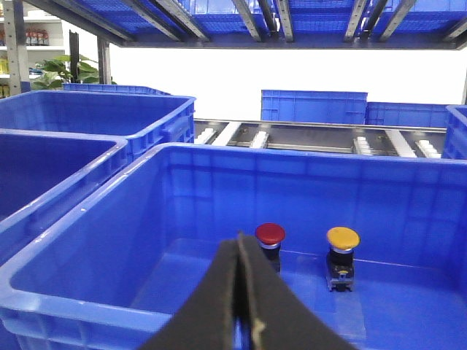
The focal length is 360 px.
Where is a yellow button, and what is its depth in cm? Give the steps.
Position in the image: (342, 238)
Edge pixels: (327, 238), (360, 238)
Size in pixels = 360 − 327 = 33 px
True size ≈ 3.9 cm
Distance = focal length × true size / size in pixels = 360 × 3.9 / 33 = 42.5 cm
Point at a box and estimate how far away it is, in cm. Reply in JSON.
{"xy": [73, 310], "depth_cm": 22.7}
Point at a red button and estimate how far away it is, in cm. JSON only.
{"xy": [270, 234], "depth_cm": 45.5}
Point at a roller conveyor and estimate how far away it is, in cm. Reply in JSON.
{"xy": [314, 138], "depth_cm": 120.2}
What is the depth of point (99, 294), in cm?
37.7
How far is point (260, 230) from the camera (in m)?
0.46
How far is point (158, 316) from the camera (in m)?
0.22
